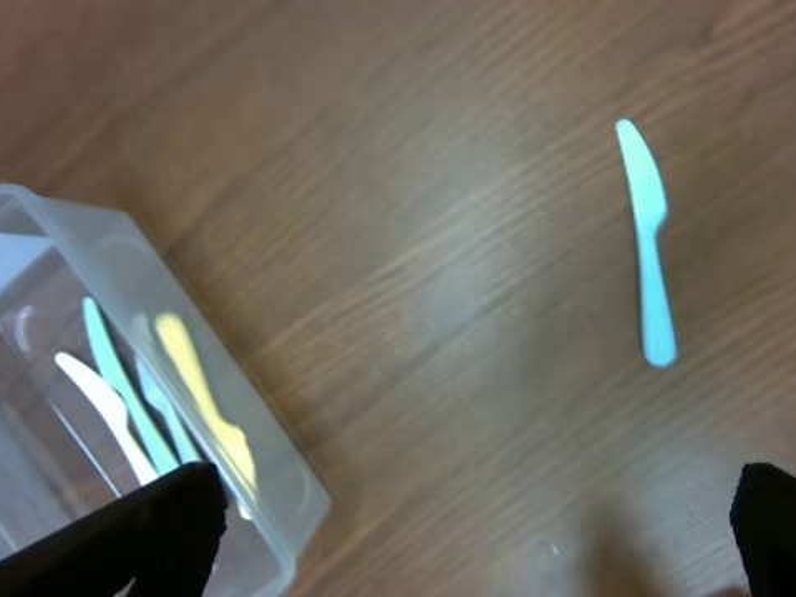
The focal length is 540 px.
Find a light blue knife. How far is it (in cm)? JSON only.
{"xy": [642, 171], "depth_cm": 37.5}
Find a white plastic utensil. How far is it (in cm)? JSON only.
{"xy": [106, 403], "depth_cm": 44.4}
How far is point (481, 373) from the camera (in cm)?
40.4
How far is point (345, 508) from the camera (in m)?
0.43
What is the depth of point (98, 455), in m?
0.46
